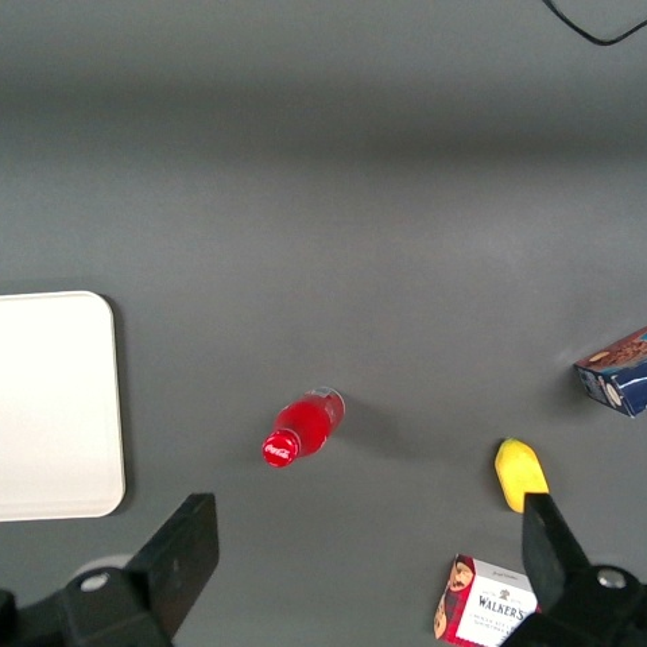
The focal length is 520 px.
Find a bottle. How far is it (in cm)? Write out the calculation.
Position in the image: (307, 421)
Opposite edges: (283, 409), (321, 447)
Size in the image = √((321 − 283)² + (447 − 409)²) = 54 px
Physical size ≈ 5.0 cm
Depth = focal length × physical size ÷ size in the image = 520 × 5.0 ÷ 54 = 48.1 cm
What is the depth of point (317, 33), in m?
0.56
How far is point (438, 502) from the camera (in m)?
0.57
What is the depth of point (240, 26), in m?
0.56
